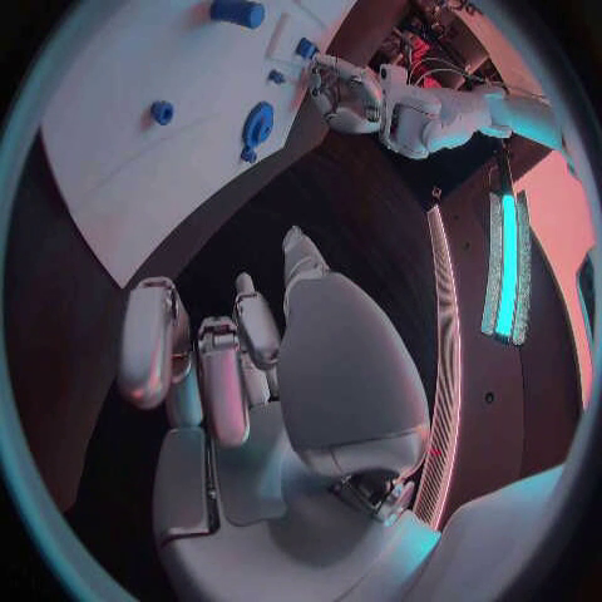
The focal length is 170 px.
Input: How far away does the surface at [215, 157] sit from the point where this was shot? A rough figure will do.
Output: ~0.18 m.
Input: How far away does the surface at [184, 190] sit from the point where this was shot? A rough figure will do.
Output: ~0.16 m.
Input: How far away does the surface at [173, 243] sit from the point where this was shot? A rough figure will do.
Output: ~0.21 m.
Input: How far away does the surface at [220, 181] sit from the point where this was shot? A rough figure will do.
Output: ~0.23 m.
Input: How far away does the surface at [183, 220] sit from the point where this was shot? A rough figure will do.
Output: ~0.20 m.
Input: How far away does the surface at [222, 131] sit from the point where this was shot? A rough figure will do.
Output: ~0.16 m.
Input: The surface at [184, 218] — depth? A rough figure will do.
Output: ~0.20 m.
